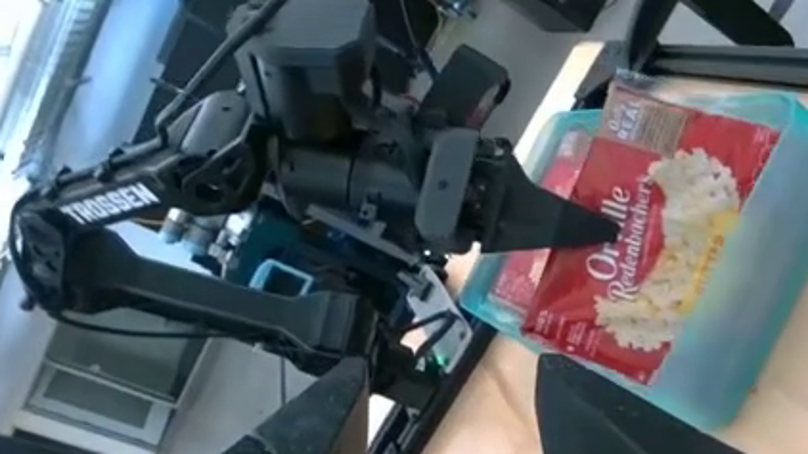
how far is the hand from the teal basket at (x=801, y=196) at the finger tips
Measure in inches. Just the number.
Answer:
11.6
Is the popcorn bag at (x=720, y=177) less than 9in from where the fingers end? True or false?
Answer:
false
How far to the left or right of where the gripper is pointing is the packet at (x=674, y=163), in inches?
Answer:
6.1 to the right
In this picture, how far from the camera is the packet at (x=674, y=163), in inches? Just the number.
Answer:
14.0
